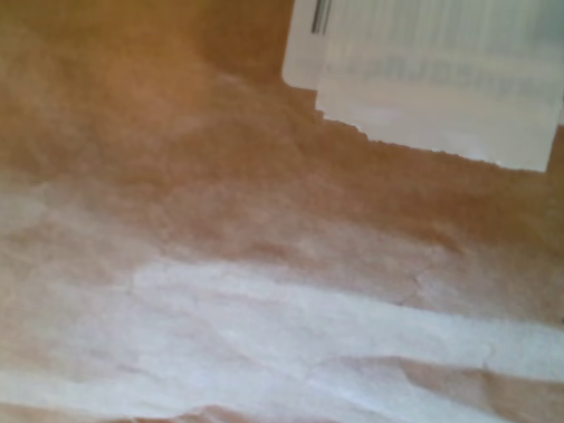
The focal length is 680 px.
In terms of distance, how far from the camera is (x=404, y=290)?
171 millimetres

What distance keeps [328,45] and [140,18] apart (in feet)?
0.145

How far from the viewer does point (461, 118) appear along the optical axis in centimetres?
14.9

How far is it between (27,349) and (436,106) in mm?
154

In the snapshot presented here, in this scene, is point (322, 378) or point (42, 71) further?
point (322, 378)

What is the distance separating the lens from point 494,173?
0.152 meters

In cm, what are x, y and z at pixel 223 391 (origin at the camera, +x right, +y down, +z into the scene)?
(-1.8, 5.7, 21.3)

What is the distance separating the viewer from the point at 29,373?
23.0cm

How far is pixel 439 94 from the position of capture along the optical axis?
14.8cm

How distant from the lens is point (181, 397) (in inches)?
8.64

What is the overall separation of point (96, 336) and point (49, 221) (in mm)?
45

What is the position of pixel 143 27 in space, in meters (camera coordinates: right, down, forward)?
(-0.032, -0.043, 0.157)

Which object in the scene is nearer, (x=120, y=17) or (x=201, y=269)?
(x=120, y=17)

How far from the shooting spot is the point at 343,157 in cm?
15.8

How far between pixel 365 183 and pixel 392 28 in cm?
3.5

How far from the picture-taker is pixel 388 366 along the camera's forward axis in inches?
7.45

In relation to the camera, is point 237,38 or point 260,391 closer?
point 237,38

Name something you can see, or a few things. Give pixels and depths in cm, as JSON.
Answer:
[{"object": "white shipping label", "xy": [448, 60], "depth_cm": 14.5}]
